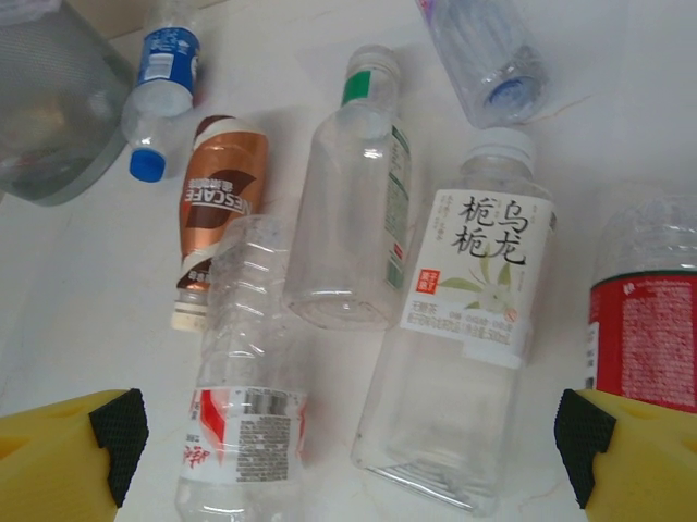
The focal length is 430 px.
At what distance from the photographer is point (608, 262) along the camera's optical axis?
190mm

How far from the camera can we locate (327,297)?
22.1 centimetres

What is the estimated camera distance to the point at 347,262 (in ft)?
0.74

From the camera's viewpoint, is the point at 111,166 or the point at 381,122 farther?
the point at 111,166

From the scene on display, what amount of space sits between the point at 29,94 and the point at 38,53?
38 mm

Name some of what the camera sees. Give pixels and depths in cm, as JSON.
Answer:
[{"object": "red-labelled bottle", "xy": [643, 325], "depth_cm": 16.5}, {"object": "white-labelled bottle", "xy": [468, 325], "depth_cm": 19.8}]

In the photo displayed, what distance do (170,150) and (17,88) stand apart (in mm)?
136

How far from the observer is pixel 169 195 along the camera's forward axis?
418 millimetres

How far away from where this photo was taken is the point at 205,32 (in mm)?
512

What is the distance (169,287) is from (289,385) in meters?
0.18

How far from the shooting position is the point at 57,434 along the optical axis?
70 millimetres

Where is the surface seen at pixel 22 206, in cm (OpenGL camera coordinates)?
(-41.7, 7.1, -54.5)

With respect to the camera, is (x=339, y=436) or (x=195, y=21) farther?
(x=195, y=21)

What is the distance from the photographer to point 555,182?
258 millimetres

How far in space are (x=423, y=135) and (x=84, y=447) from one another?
0.29 m

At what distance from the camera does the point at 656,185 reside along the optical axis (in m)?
0.23

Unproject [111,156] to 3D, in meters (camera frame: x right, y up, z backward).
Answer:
(-0.262, 0.118, -0.475)
